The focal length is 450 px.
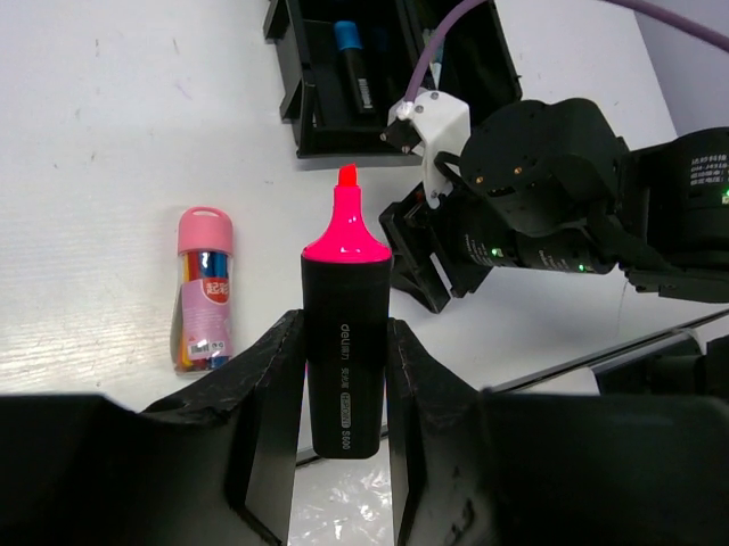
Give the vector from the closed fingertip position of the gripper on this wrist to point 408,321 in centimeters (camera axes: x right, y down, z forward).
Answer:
(4.9, 2.7, 29.1)

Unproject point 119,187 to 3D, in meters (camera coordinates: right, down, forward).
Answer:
(-0.200, -0.073, 0.362)

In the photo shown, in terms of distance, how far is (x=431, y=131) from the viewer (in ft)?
0.979

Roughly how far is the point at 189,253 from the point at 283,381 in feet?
0.912

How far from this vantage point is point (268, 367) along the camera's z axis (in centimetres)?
9.6

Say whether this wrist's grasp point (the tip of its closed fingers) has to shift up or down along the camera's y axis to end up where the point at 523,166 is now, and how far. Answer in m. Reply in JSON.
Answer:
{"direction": "up", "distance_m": 0.071}

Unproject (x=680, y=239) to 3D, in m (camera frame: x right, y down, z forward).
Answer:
(0.157, -0.019, 0.220)

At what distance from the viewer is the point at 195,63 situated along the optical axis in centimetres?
41.1

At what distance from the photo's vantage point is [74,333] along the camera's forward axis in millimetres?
328

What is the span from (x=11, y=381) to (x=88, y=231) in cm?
11.9

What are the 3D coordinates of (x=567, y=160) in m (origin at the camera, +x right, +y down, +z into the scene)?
(0.094, -0.054, 0.206)

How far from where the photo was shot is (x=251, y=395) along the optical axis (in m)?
0.080

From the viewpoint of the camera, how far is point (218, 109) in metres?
0.410

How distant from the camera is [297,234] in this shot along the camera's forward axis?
41.4 cm

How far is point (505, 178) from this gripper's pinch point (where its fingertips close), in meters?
0.125

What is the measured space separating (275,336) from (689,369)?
1.790ft

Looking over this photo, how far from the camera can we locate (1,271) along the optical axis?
319 mm

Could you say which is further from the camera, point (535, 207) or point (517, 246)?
point (517, 246)

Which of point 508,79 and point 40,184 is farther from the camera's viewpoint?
point 508,79

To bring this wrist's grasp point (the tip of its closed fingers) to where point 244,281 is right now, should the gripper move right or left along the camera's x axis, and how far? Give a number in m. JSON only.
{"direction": "left", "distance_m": 0.097}

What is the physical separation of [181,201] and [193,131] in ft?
0.223

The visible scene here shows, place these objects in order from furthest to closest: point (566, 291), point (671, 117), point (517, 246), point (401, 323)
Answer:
point (671, 117)
point (566, 291)
point (517, 246)
point (401, 323)

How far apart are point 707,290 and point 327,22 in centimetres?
43.4

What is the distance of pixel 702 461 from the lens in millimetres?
31

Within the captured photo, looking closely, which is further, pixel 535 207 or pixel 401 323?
pixel 535 207

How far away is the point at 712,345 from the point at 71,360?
0.610 metres

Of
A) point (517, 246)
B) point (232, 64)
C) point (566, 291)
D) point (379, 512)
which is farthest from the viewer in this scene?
point (566, 291)
